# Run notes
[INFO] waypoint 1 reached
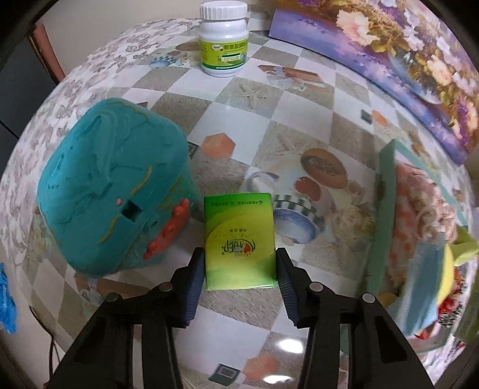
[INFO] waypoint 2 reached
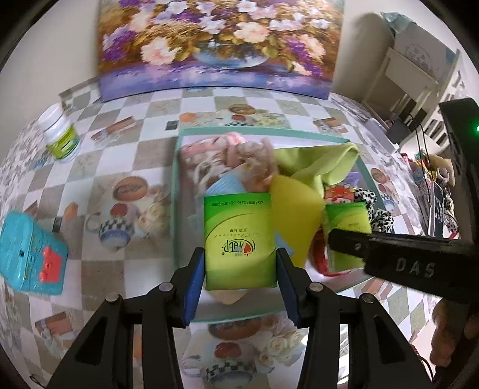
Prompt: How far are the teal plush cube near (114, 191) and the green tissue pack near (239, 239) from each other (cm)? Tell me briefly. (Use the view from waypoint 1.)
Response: Just about 7.8 cm.

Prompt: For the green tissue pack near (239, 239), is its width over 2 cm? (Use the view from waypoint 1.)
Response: Yep

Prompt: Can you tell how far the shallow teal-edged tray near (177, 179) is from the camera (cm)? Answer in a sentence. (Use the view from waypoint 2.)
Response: That's 19.8 cm.

